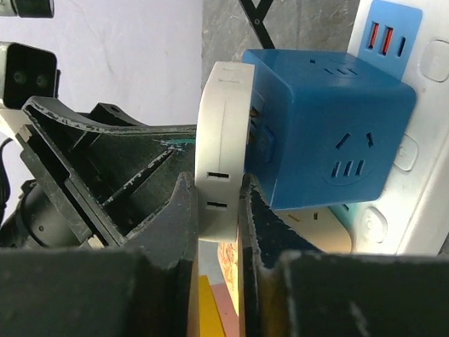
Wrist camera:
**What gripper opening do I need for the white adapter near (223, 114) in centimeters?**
1.6cm

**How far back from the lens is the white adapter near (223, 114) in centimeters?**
11.8cm

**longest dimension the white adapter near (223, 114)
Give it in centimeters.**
6.5cm

